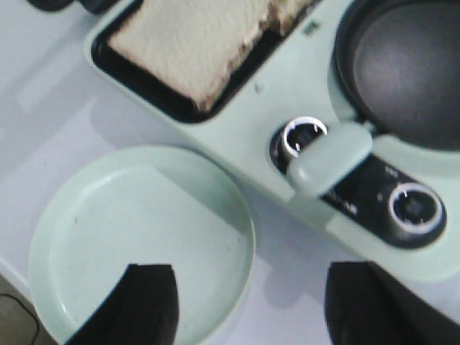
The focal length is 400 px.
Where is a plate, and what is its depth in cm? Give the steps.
Position in the image: (144, 204)
Edges: (33, 235), (251, 261)
Span in the image = sqrt((251 - 33)^2 + (261 - 235)^2) = 220 px
Physical span ≈ 18.3 cm
Distance = focal length * physical span / span in the image = 400 * 18.3 / 220 = 33.3 cm
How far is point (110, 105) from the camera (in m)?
0.398
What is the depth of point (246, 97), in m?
0.315
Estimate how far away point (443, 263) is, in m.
0.263
